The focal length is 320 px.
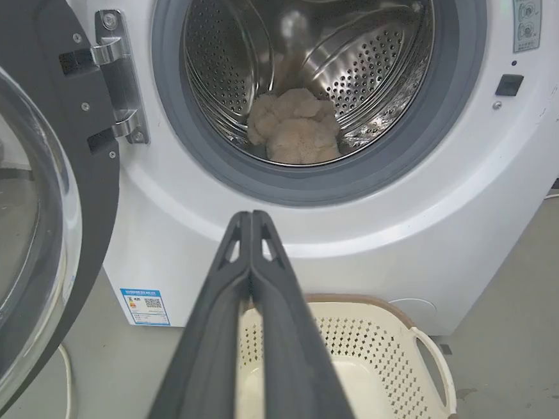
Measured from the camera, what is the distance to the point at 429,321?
56.5 centimetres

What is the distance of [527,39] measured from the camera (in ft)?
0.997

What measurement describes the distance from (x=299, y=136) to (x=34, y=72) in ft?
1.429

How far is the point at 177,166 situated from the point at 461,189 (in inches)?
14.26

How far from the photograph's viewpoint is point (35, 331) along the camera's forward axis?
215 millimetres

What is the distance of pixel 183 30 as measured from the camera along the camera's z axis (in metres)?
0.300

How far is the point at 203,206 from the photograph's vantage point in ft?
1.414

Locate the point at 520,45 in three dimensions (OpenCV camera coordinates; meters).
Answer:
(0.238, -0.163, 0.307)

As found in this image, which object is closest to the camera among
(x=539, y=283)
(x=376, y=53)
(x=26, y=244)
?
(x=26, y=244)

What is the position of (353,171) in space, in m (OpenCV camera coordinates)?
(0.100, -0.052, 0.429)

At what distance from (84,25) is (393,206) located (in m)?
0.415

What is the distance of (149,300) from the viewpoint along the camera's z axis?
1.754 feet

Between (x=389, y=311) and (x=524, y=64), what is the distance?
366 mm

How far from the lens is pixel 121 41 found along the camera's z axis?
0.298 meters

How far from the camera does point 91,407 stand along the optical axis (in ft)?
1.646

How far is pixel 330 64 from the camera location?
0.676 m

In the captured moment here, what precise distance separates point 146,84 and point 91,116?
0.253 ft

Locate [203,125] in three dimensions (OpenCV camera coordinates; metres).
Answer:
(-0.096, -0.104, 0.381)

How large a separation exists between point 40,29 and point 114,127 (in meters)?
0.113

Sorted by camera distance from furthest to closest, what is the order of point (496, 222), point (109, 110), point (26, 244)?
1. point (496, 222)
2. point (109, 110)
3. point (26, 244)

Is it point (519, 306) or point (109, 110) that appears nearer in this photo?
point (109, 110)

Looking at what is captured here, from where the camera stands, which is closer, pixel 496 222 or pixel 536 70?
pixel 536 70

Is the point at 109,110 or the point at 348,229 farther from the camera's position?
the point at 348,229
